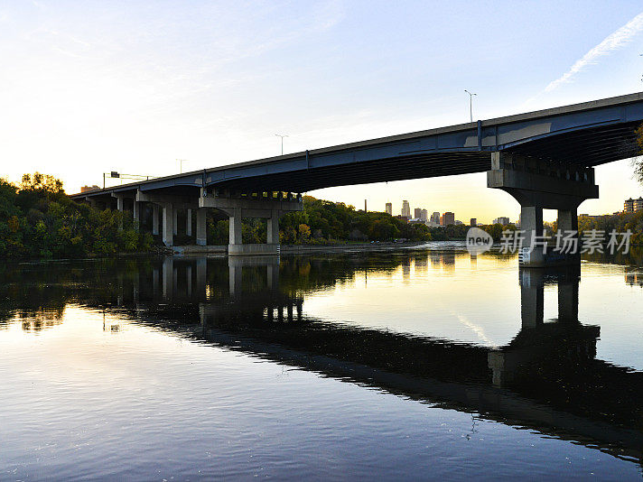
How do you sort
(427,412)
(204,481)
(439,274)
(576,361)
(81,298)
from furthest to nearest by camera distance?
(439,274), (81,298), (576,361), (427,412), (204,481)

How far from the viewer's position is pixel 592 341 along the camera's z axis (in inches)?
678

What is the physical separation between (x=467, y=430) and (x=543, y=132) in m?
43.0

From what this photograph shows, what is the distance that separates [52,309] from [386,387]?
18.8 m

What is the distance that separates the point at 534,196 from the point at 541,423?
5014cm

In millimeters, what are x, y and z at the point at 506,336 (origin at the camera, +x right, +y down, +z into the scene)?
(6236, 3221, 18309)

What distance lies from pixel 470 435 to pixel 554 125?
42757mm

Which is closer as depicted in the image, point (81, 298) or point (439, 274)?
point (81, 298)

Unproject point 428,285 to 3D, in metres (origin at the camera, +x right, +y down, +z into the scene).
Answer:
(7.34, 3.07, 37.05)

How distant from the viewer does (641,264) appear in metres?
60.3

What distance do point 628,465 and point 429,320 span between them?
44.9ft

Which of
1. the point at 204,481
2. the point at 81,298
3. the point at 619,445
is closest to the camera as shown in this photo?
the point at 204,481

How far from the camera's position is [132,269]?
185 feet

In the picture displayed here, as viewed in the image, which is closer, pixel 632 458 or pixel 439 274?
pixel 632 458

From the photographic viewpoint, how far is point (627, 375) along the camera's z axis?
511 inches

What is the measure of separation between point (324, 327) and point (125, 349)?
728 cm

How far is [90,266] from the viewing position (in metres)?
61.1

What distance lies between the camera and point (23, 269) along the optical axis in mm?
55748

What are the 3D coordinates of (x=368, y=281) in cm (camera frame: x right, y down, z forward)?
(360, 306, 4094)

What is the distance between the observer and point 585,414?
10.1 metres

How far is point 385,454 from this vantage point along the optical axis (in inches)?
316

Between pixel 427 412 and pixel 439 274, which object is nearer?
pixel 427 412

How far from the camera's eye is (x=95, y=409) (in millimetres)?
10007
